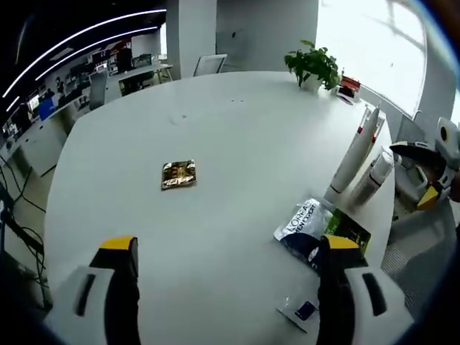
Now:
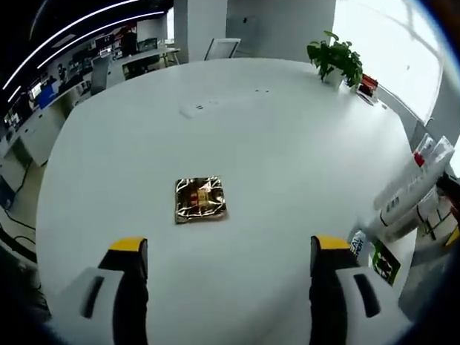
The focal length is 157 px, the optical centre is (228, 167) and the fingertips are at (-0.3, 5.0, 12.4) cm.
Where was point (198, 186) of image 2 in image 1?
[178, 167]
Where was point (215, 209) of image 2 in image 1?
[189, 179]
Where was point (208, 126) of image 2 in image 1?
[190, 129]
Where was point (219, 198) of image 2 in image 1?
[192, 172]
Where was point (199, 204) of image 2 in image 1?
[178, 177]
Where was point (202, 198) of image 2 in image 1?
[180, 173]
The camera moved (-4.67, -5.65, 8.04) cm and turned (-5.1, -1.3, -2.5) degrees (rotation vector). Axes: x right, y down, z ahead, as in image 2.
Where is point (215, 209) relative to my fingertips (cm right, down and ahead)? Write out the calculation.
Match in image 1: (189, 179)
Lens distortion: small
Without the rotation = (189, 179) rotated by (5.1, 1.3, 2.5) degrees = (193, 163)
Disparity in y = 163 - 209 = -46 px
Pixels from centre = 163 - 167 = -4 px
Depth = (focal length × move down - pixels from centre × move ahead) / disparity = (157 × (-5.65) - (-4) × 8.04) / (-46) = (-887.05 - (-32.16)) / (-46) = -854.89 / (-46) = 18.6 cm
Right of the camera = (x - centre x) × depth / focal length = (215 - 228) × 18.6 / 157 = -1.5 cm
Down from the camera = (y - centre y) × depth / focal length = (209 - 167) × 18.6 / 157 = 5.0 cm
From the fingertips = (right, down, depth) - fingertips = (-1.5, 5.0, 18.6) - (-0.3, 5.0, 12.4) = (-1.2, 0.0, 6.2) cm
Between the fingers? no
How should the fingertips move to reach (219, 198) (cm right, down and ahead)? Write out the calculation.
Match in image 1: (192, 172)
Lens distortion: small
Without the rotation = (192, 172) rotated by (5.1, 1.3, 2.5) degrees = (196, 157)
Disparity in y = 157 - 198 = -41 px
Pixels from centre = 157 - 167 = -10 px
Depth = (focal length × move down - pixels from centre × move ahead) / disparity = (157 × (-5.65) - (-10) × 8.04) / (-41) = (-887.05 - (-80.4)) / (-41) = -806.65 / (-41) = 19.7 cm
Right of the camera = (x - centre x) × depth / focal length = (219 - 228) × 19.7 / 157 = -1.1 cm
Down from the camera = (y - centre y) × depth / focal length = (198 - 167) × 19.7 / 157 = 3.9 cm
From the fingertips = (right, down, depth) - fingertips = (-1.1, 3.9, 19.7) - (-0.3, 5.0, 12.4) = (-0.8, -1.1, 7.3) cm
Between the fingers? no
